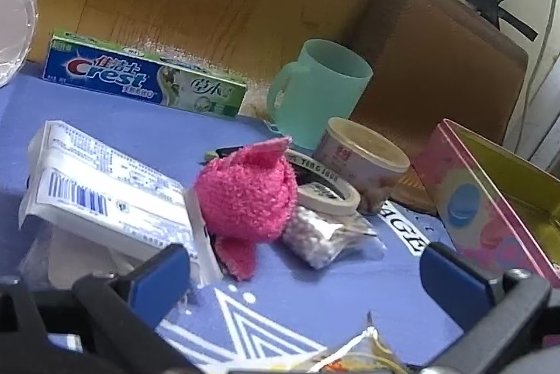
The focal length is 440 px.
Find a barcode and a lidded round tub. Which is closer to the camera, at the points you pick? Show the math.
Barcode: at (76, 192), depth ≈ 17.1 cm
Lidded round tub: at (364, 165), depth ≈ 35.0 cm
Comparison: 17.1 < 35.0
Closer to the camera: barcode
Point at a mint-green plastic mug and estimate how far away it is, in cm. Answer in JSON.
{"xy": [321, 95], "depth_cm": 42.3}
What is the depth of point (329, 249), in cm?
26.8
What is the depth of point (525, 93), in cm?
74.3
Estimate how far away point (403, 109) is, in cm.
56.6
